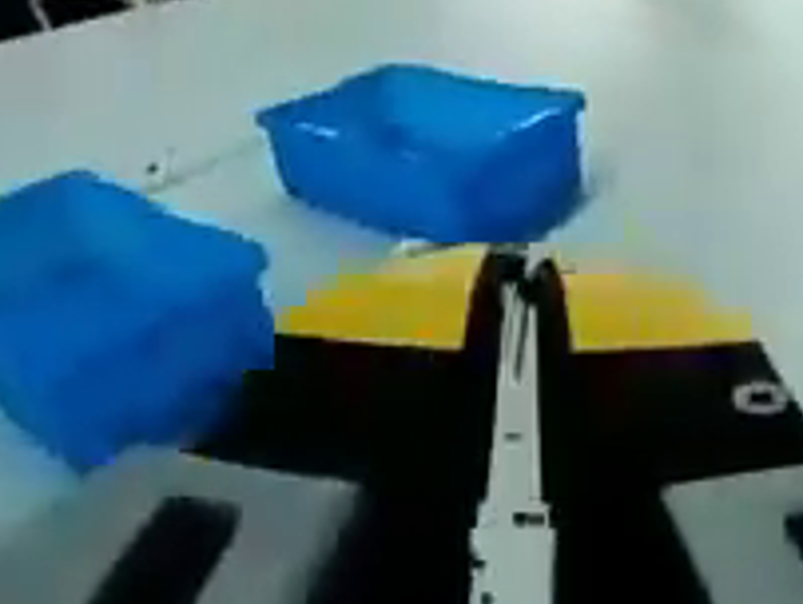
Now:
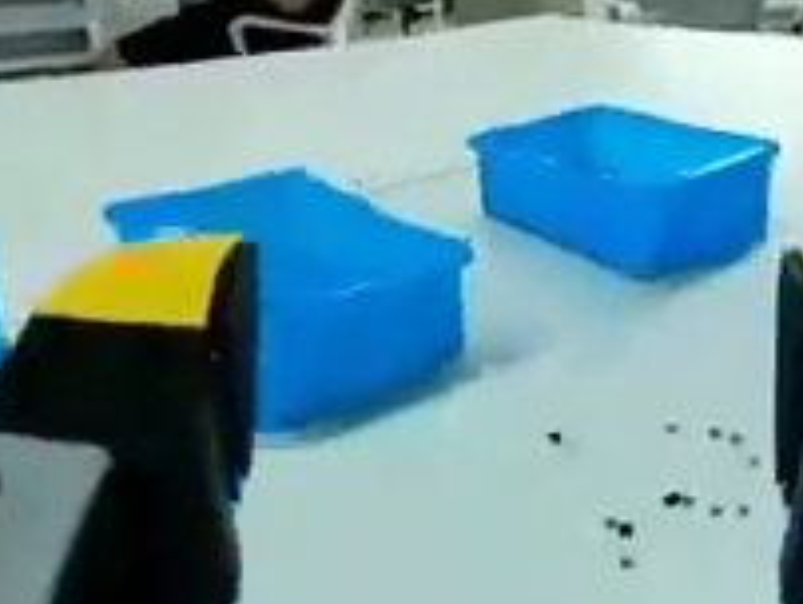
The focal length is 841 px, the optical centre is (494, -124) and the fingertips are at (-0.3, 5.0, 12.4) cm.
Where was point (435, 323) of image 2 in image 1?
[239, 337]
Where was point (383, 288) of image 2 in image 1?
[181, 304]
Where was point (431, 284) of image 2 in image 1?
[230, 294]
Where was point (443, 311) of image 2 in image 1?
[246, 322]
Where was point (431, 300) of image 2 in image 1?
[232, 310]
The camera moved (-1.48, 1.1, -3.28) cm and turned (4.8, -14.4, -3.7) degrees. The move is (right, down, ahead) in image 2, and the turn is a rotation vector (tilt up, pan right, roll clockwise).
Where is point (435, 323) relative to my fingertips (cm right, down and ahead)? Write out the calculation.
In image 1: (239, 337)
Lens distortion: too large to triangulate
Depth by eye ~ 32.2 cm
Right of the camera ~ -2.5 cm
Down from the camera ~ 19.1 cm
Offset = (right, down, depth) - fingertips = (-2.5, 19.1, 32.2) - (-0.3, 5.0, 12.4) = (-2.2, 14.1, 19.8) cm
Between the fingers? no
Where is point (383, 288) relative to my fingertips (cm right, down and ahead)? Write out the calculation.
In image 1: (181, 304)
Lens distortion: too large to triangulate
Depth by eye ~ 30.6 cm
Right of the camera ~ -4.4 cm
Down from the camera ~ 16.5 cm
Offset = (right, down, depth) - fingertips = (-4.4, 16.5, 30.6) - (-0.3, 5.0, 12.4) = (-4.1, 11.5, 18.2) cm
Between the fingers? no
